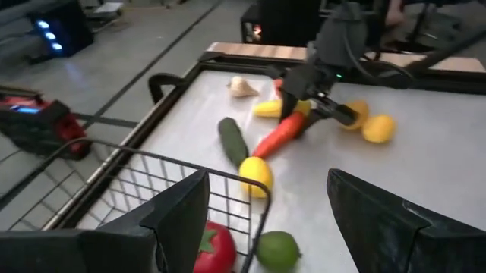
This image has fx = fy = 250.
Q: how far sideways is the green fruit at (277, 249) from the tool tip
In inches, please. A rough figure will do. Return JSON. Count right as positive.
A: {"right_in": 1}
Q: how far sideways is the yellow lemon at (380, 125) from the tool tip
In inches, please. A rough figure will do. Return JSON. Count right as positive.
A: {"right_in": 9}
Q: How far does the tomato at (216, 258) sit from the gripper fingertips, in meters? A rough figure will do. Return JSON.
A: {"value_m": 0.20}
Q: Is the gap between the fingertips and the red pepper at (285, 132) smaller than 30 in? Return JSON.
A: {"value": true}
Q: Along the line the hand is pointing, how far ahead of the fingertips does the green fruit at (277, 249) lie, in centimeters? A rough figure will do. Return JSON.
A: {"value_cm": 13}
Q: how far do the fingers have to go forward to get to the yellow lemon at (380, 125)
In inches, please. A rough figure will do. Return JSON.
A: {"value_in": 12}
